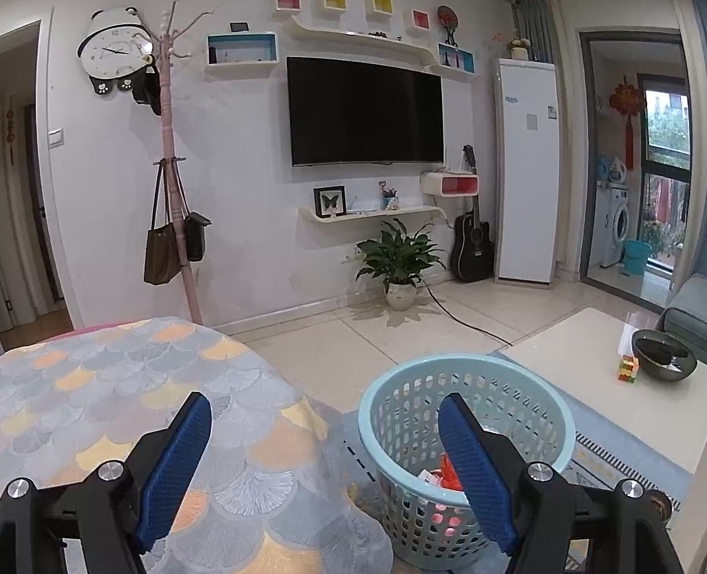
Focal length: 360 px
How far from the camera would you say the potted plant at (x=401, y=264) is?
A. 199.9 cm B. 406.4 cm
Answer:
A
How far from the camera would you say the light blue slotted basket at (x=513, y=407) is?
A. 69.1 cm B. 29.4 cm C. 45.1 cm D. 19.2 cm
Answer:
C
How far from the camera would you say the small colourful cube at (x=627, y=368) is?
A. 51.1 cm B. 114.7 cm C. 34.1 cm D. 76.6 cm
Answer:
D
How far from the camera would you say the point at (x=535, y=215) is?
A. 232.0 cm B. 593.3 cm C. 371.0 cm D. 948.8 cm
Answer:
A
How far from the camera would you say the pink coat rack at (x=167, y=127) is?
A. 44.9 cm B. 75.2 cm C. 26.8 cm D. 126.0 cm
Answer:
D
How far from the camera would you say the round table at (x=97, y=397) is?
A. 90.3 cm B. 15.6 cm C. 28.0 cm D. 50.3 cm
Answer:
C
